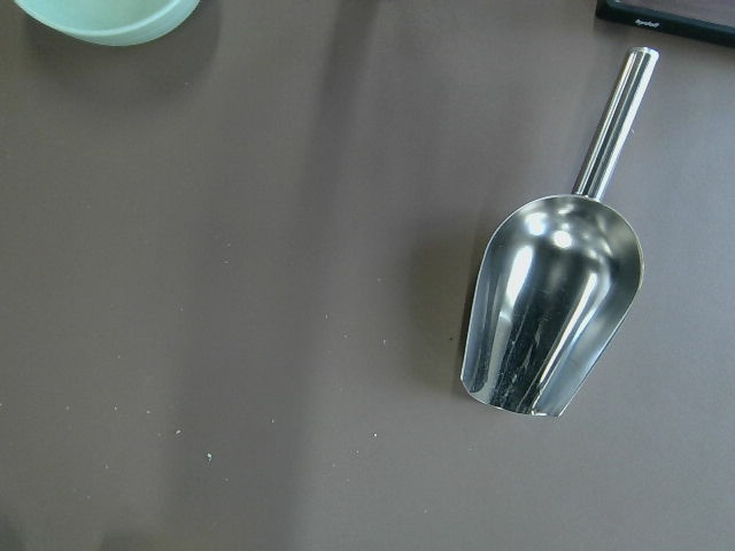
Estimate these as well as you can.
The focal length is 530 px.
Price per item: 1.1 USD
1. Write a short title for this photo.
Shiny scoop on a dark tabletop
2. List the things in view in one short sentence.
There is a shiny metal scoop, part of a pale green round container, and the corner of a black-edged object on a surface with scattered specks.
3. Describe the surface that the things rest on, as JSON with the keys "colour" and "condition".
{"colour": "dark greyish brown", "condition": "smooth, with small pale specks scattered on it"}
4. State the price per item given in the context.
1.1 USD
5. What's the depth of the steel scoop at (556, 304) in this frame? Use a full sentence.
The distance between the camera and the steel scoop at (556, 304) comes out to 338 millimeters.
